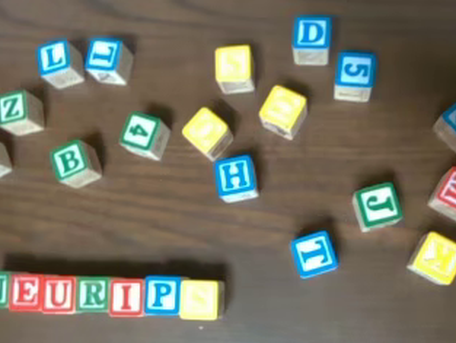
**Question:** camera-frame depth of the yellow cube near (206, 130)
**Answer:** Approximately 39.9 centimeters

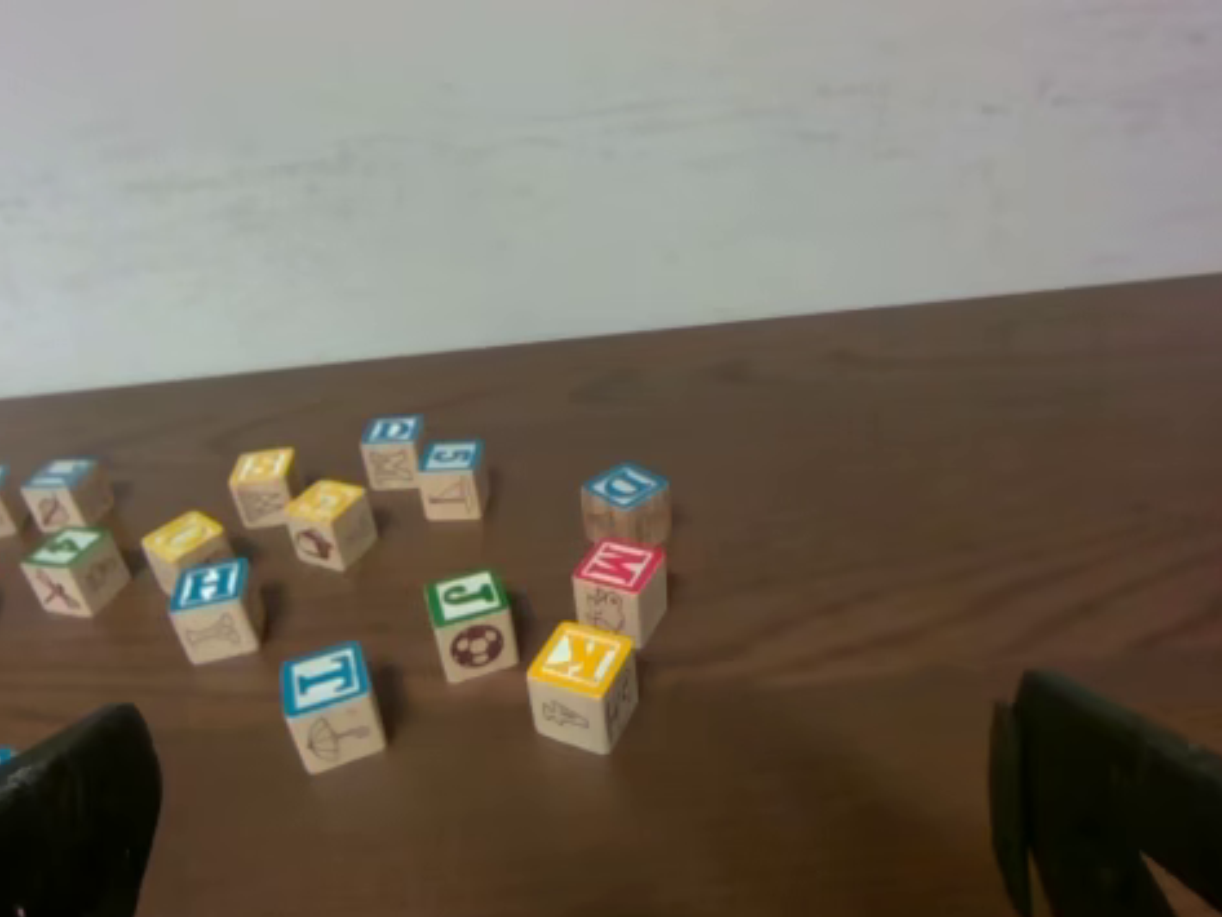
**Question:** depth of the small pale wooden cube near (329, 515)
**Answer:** Approximately 39.6 centimeters

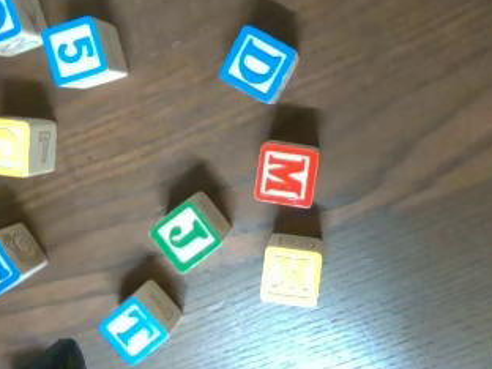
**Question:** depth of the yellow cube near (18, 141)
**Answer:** Approximately 27.5 centimeters

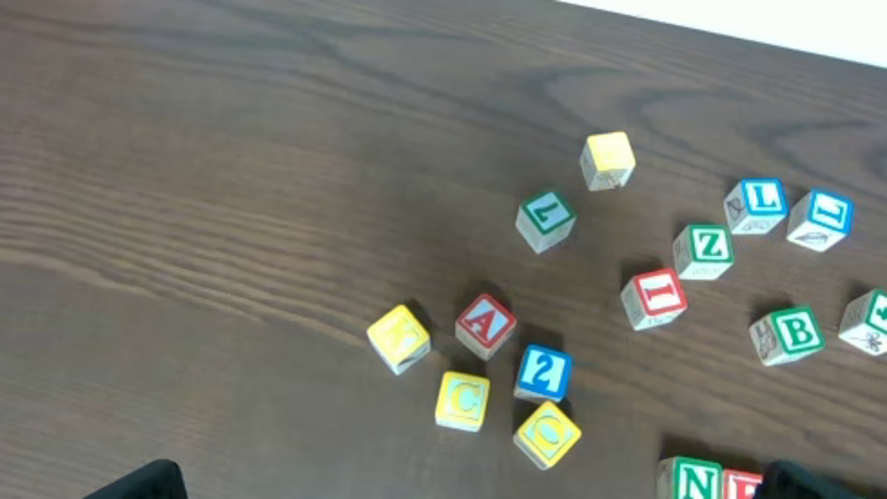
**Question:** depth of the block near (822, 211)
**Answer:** Approximately 42.6 centimeters

